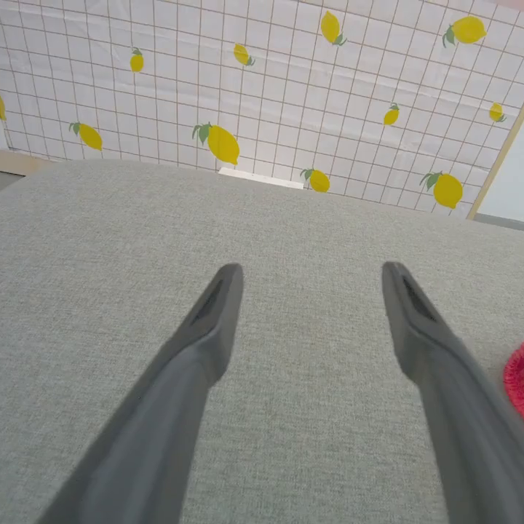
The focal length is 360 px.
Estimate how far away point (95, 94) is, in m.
0.84
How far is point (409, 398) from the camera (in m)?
0.21
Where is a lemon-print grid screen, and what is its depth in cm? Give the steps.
Pixel: (270, 88)
Endpoints: (5, 108), (523, 108)
Size in pixels = 523 − 5 = 518 px
Physical size ≈ 125.3 cm
Distance from the camera = focal length × physical size ÷ size in pixels = 360 × 125.3 ÷ 518 = 87.1 cm
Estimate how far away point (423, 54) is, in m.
0.76
